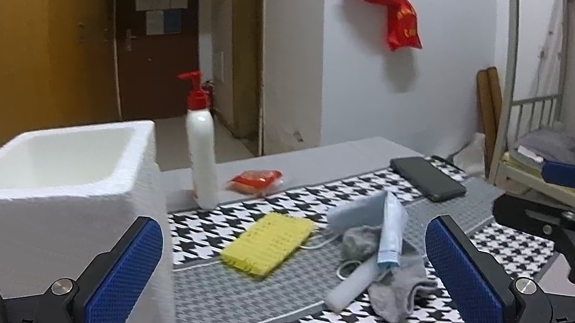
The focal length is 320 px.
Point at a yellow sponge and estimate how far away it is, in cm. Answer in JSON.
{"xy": [268, 243], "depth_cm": 35.3}
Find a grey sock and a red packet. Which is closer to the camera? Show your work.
Grey sock: at (394, 288), depth: about 27.8 cm
Red packet: at (255, 182), depth: about 50.0 cm
Depths: 27.8 < 50.0
Closer to the camera: grey sock
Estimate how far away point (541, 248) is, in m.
0.314
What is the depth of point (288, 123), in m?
1.951
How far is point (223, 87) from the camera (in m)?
3.395
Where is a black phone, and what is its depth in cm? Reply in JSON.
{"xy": [428, 178], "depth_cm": 52.2}
